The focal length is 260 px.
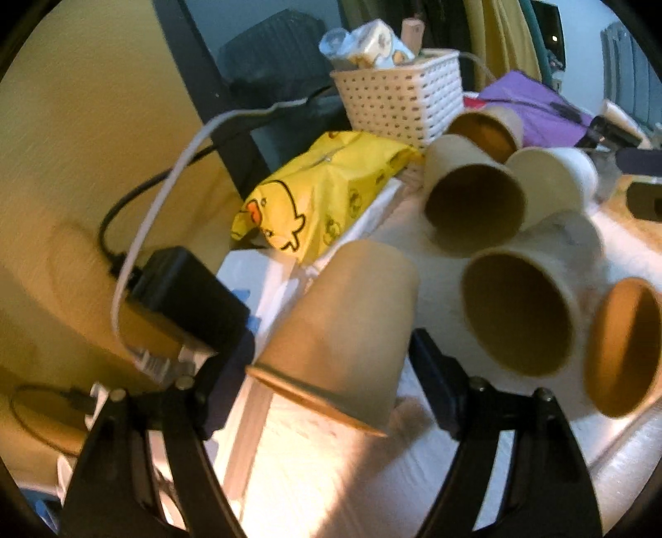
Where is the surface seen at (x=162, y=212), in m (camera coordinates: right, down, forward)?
(-0.093, -0.031, 0.118)

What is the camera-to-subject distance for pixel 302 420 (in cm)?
13.0

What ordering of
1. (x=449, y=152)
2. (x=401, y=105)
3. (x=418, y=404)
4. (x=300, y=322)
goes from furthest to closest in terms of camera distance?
1. (x=401, y=105)
2. (x=449, y=152)
3. (x=418, y=404)
4. (x=300, y=322)

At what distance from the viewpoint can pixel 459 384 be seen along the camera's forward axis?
0.071 metres

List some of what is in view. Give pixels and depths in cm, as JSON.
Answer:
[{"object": "black adapter", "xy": [186, 294], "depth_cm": 10.8}, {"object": "brown paper cup", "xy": [342, 331], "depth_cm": 8.8}, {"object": "yellow duck-print pack", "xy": [322, 195], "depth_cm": 14.9}]

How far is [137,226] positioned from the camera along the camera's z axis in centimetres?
9.9

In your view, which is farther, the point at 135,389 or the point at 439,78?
the point at 439,78

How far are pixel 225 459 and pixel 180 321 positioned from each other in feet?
0.267

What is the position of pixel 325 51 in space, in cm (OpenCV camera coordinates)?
(-0.3, -18.1, 15.6)

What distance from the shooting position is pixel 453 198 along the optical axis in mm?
188

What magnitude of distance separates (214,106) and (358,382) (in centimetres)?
22.2

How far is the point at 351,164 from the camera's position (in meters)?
0.162

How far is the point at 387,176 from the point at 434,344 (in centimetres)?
13.0

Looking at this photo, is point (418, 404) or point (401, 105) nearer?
point (418, 404)

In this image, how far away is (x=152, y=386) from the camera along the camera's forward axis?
12.1cm

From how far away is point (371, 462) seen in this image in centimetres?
10.4

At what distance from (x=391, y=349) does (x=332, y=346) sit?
0.024 meters

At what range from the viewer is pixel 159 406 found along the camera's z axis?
0.061 m
